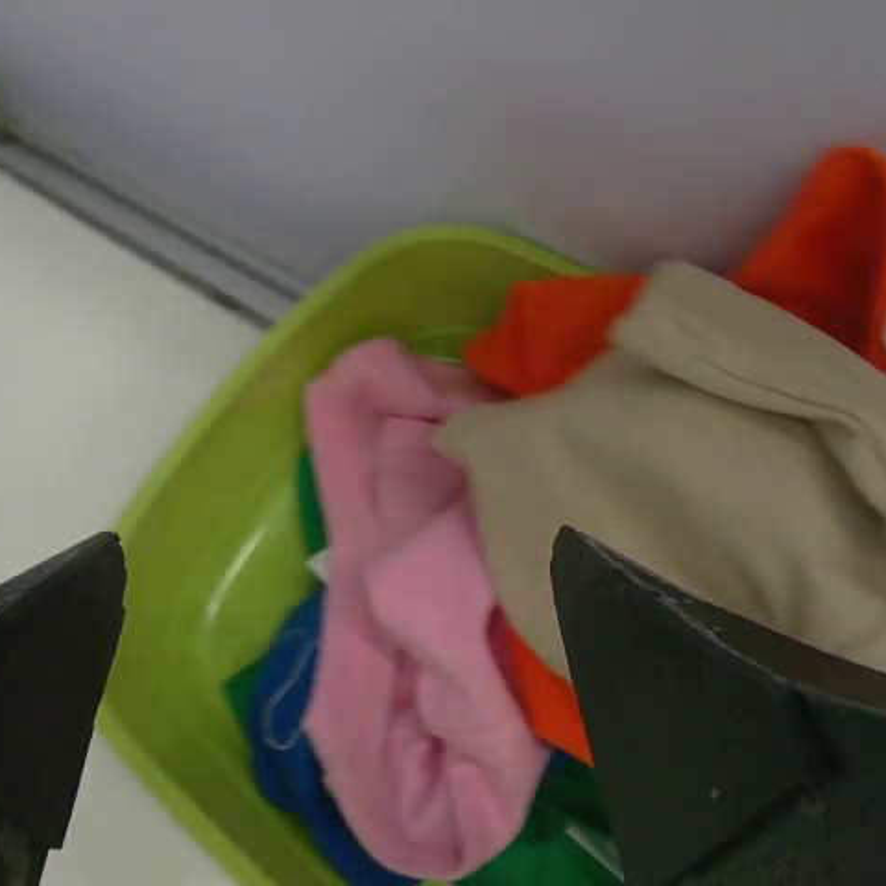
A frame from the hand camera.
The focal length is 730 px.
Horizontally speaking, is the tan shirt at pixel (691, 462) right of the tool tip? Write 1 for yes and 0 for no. 1
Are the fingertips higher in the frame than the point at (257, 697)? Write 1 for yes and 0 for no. 1.
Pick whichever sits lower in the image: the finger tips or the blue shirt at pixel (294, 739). The blue shirt at pixel (294, 739) is lower in the image.
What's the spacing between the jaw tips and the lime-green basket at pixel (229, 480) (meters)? Distance is 0.205 m.
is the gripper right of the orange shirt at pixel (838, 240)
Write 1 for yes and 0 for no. 0
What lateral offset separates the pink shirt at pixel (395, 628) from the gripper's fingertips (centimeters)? Just about 1.7 cm right.
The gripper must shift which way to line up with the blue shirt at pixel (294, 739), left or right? Should be left.
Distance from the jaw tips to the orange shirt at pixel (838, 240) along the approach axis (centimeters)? 10.5 cm in the pointing direction.
